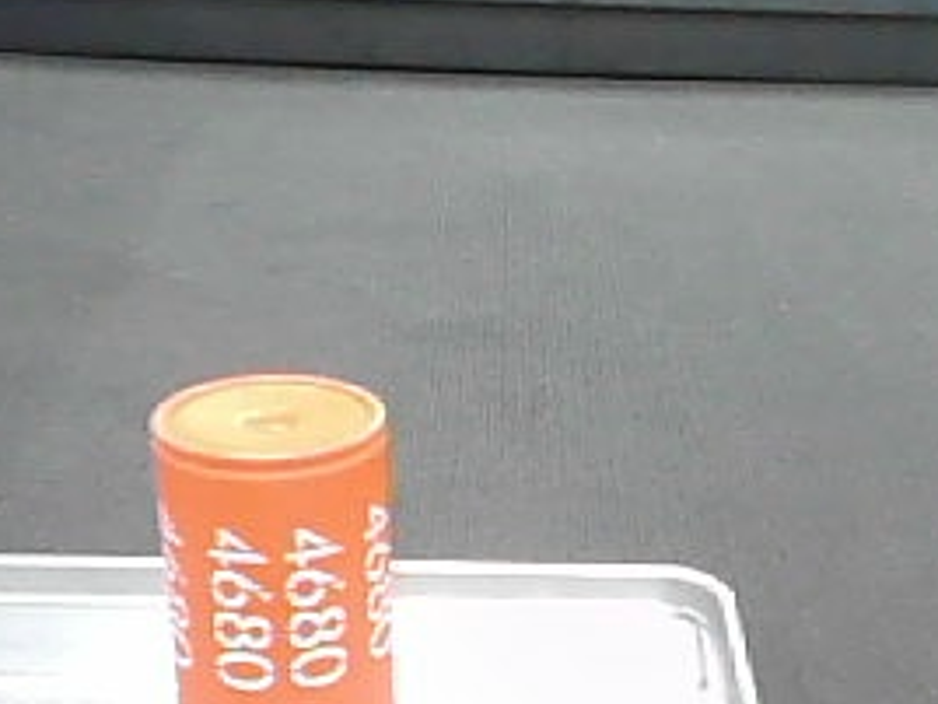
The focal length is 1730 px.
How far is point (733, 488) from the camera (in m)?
0.522
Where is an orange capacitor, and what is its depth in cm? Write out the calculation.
Location: (271, 464)
Endpoints: (168, 595), (388, 592)
Size in the image = sqrt((388 - 168)**2 + (595 - 592)**2) = 220 px
Actual size ~ 4.4 cm
Depth = focal length * actual size / size in the image = 1730 * 4.4 / 220 = 34.6 cm
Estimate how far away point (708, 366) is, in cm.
61.5
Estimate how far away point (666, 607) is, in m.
0.449
